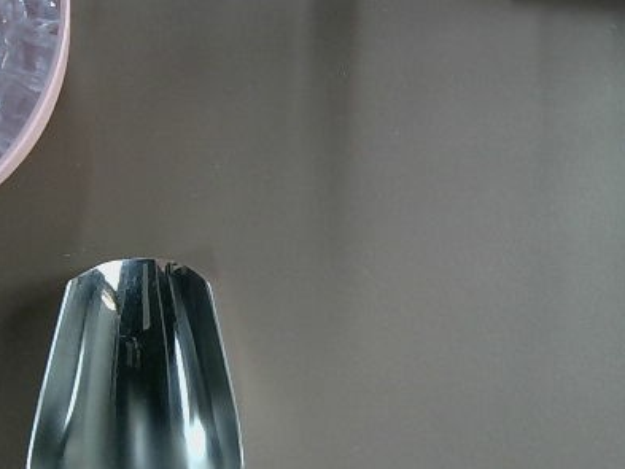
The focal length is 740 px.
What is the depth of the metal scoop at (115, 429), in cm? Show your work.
Physical size ≈ 9.5 cm
Edge pixels: (37, 414), (240, 453)
Apparent size = √((240 - 37)² + (453 - 414)²) = 207 px
Distance = focal length · physical size / apparent size = 740 · 9.5 / 207 = 34.0 cm
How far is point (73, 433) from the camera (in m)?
0.339
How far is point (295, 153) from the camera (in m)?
0.383
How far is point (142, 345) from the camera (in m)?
0.354
